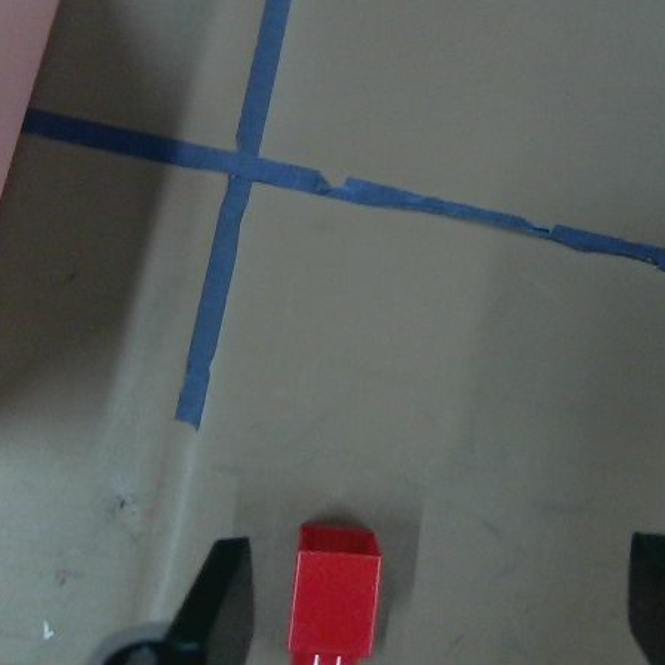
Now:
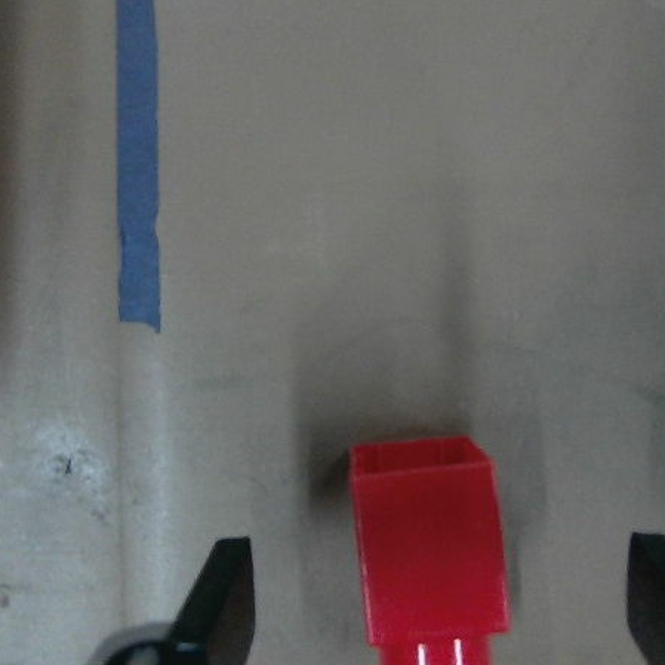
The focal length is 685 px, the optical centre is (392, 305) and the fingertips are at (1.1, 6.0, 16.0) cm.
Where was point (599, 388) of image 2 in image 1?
[460, 518]
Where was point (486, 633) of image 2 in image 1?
[357, 657]
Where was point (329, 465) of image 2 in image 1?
[283, 535]
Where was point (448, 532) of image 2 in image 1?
[346, 593]
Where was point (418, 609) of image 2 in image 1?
[320, 634]
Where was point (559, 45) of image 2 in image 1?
[478, 302]
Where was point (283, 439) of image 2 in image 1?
[259, 512]
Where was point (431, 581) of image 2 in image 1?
[331, 620]
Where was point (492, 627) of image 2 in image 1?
[361, 654]
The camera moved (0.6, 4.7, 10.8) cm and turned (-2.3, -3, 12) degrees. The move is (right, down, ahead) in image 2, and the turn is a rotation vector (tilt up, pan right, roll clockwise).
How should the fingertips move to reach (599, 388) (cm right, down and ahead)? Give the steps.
Match in image 1: (460, 518)
Lens distortion: small
Without the rotation = (460, 518) rotated by (2.3, 3, -12) degrees = (535, 468)
Disparity in y = 468 − 388 = 80 px
Pixels from centre = 468 − 305 = 163 px
Depth = (focal length × move down − pixels from centre × move ahead) / disparity = (685 × 4.7 − 163 × 10.8) / 80 = (3219.5 − 1760.4) / 80 = 1459.1 / 80 = 18.2 cm
Right of the camera = (x − centre x) × depth / focal length = (599 − 392) × 18.2 / 685 = 5.5 cm
Down from the camera = (y − centre y) × depth / focal length = (388 − 305) × 18.2 / 685 = 2.2 cm
From the fingertips = (right, down, depth) − fingertips = (5.5, 2.2, 18.2) − (1.1, 6.0, 16.0) = (4.4, -3.8, 2.2) cm
Is that point where the fingertips would close? no
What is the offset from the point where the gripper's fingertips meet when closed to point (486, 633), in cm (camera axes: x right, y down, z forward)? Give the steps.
Match in image 1: (357, 657)
Lens distortion: small
Without the rotation = (357, 657) rotated by (2.3, 3, -12) degrees = (463, 619)
Disparity in x = 463 − 486 = -23 px
Pixels from centre = 463 − 392 = 71 px
Depth = (focal length × move right − pixels from centre × move ahead) / disparity = (685 × 0.6 − 71 × 10.8) / (-23) = (411 − 766.8) / (-23) = -355.8 / (-23) = 15.5 cm
Right of the camera = (x − centre x) × depth / focal length = (486 − 392) × 15.5 / 685 = 2.1 cm
Down from the camera = (y − centre y) × depth / focal length = (633 − 305) × 15.5 / 685 = 7.4 cm
From the fingertips = (right, down, depth) − fingertips = (2.1, 7.4, 15.5) − (1.1, 6.0, 16.0) = (1.0, 1.4, -0.5) cm
Is that point where the fingertips would close? maybe
